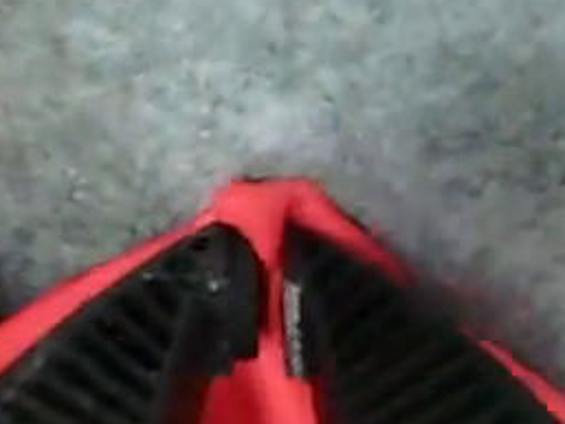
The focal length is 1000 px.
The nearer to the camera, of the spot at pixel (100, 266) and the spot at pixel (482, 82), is the spot at pixel (482, 82).
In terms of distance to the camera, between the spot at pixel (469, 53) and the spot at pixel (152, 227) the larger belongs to the spot at pixel (152, 227).
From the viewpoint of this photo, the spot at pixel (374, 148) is 11.5 cm away.
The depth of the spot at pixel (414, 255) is 12.6 cm.
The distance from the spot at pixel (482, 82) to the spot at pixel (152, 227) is 4.7 cm.
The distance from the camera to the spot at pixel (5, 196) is 13.0 cm.
